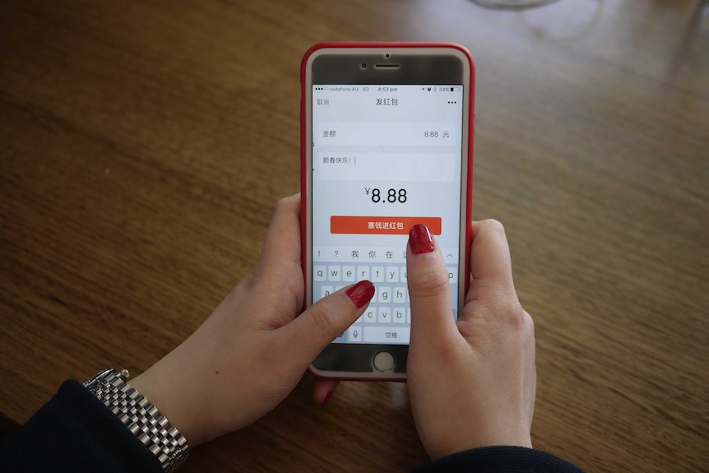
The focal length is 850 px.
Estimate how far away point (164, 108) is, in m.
0.473
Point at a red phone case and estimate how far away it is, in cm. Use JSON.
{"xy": [308, 142], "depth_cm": 40.0}
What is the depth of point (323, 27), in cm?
50.0
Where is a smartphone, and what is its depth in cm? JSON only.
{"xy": [382, 186], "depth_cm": 40.1}
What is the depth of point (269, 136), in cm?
46.3
